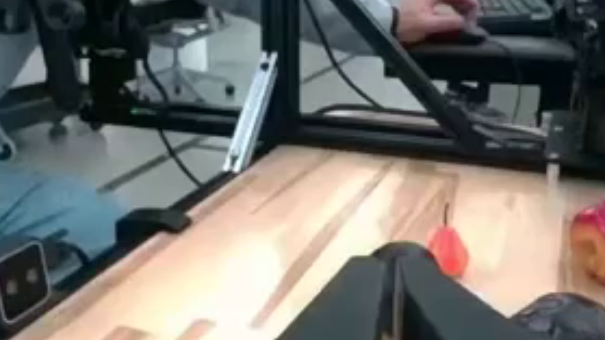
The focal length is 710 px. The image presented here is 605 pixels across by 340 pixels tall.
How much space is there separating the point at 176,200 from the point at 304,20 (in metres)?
0.29

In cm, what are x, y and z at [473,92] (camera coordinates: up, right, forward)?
(12.6, 27.7, 113.2)

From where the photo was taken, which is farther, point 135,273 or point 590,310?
point 135,273

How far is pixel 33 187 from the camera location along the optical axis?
24.59 inches

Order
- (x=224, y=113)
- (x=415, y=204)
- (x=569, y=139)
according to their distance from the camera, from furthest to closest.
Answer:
(x=224, y=113)
(x=569, y=139)
(x=415, y=204)

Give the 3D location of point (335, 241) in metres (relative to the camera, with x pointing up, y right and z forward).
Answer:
(-0.058, 0.027, 0.577)

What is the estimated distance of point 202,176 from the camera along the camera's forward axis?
80.0 cm

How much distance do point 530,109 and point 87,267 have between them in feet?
2.66

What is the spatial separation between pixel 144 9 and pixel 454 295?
0.87m

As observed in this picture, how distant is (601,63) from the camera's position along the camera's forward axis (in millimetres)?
664

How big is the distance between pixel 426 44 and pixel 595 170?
1.528ft

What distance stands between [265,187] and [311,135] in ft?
0.47

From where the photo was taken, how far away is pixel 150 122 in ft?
3.02

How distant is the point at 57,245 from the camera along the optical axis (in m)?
0.50

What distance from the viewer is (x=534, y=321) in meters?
0.36

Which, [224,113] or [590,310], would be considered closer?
[590,310]

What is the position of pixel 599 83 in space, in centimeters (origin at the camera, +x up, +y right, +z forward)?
(8.6, 29.4, 68.9)

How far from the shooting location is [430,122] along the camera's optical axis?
2.741ft

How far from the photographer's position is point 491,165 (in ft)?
2.48

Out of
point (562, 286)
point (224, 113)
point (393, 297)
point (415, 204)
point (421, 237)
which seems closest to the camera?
point (393, 297)

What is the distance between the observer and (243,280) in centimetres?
51.6

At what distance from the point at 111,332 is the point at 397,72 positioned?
1.438ft

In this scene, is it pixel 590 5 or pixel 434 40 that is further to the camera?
pixel 434 40
